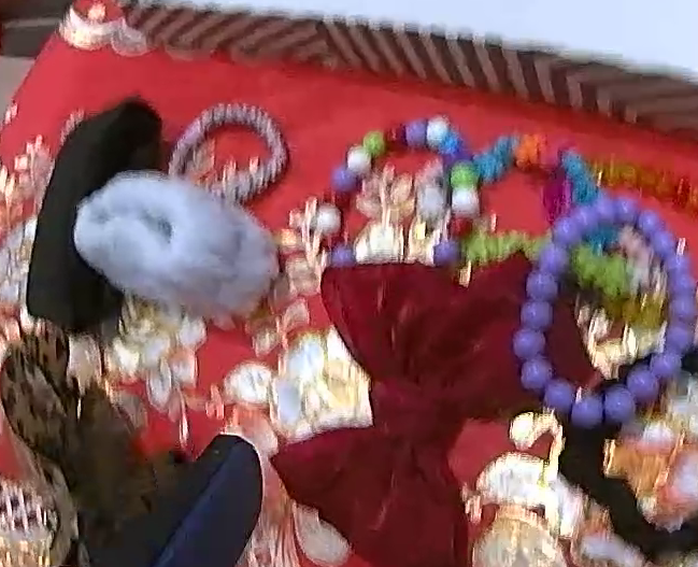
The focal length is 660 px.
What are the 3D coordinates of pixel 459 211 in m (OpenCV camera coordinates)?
(0.038, -0.025, 0.224)

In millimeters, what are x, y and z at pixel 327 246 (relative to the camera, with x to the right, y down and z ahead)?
(-8, -14, 254)

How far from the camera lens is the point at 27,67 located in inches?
78.31

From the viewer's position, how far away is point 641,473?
183mm

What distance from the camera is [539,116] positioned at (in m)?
0.24

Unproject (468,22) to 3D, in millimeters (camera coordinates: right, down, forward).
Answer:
(48, -114, 270)

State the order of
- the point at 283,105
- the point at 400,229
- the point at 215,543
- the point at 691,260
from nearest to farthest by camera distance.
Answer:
1. the point at 215,543
2. the point at 691,260
3. the point at 400,229
4. the point at 283,105

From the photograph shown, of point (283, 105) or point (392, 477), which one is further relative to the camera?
point (283, 105)

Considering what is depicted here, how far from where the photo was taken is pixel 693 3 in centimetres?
23.1

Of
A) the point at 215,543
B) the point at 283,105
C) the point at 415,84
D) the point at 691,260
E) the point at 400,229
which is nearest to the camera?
the point at 215,543

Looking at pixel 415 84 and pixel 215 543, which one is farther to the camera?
pixel 415 84

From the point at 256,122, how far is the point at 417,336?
13.3 centimetres

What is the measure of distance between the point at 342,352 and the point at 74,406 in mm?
112

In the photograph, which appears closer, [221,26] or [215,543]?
[215,543]

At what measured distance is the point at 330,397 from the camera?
0.762ft

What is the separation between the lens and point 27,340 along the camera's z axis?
237 millimetres

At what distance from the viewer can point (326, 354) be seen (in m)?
0.24

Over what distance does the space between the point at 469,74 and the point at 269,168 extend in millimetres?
90

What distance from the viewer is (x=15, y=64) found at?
2041 mm

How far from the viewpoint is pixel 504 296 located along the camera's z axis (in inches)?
7.84

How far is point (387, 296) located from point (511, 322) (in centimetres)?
3.9

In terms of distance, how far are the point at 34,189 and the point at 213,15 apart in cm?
14.8

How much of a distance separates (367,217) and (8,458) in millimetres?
212
